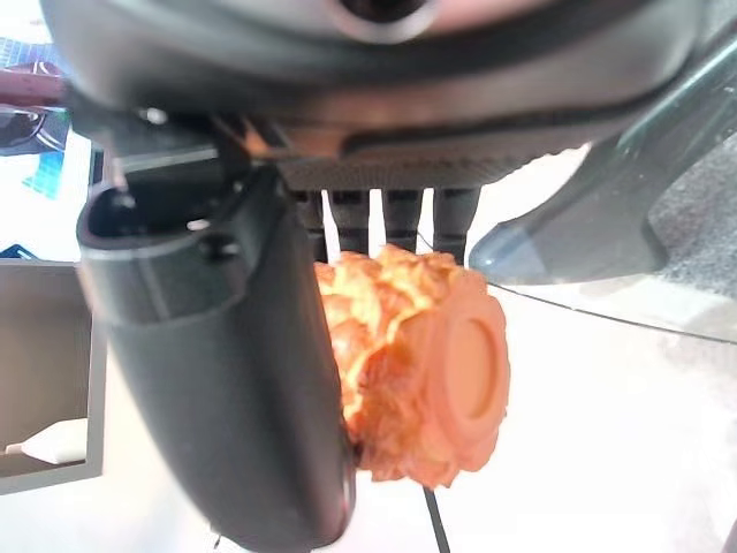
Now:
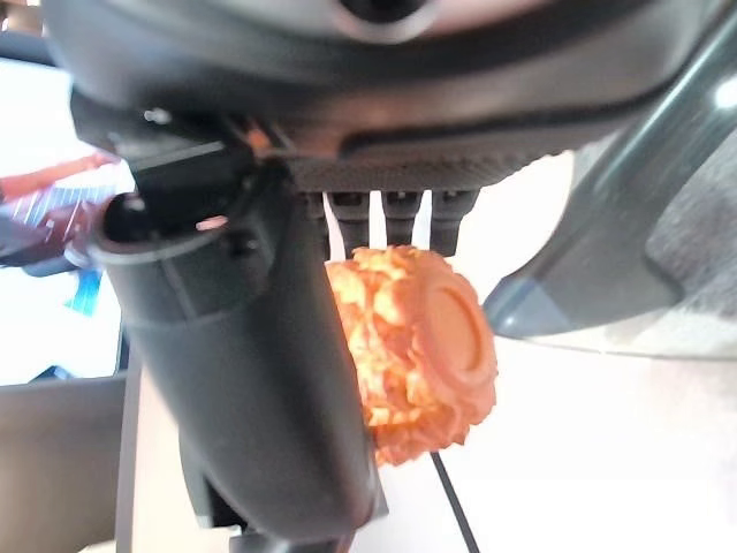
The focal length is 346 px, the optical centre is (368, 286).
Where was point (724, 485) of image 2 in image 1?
[661, 429]
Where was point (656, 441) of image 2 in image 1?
[609, 384]
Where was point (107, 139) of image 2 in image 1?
on the gripper
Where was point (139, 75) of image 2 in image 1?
on the gripper
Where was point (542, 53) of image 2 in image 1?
on the gripper
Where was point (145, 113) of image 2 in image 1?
on the gripper
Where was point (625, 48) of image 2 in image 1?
on the gripper
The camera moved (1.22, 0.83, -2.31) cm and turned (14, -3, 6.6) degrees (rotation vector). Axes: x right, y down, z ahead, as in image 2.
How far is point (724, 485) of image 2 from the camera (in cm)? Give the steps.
Same point in image 1: (661, 429)
Lens distortion: too large to triangulate
Estimated depth: about 44.2 cm
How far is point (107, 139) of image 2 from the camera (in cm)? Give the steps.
Same point in image 1: it moves with the camera, so can't triangulate
Estimated depth: about 4.9 cm
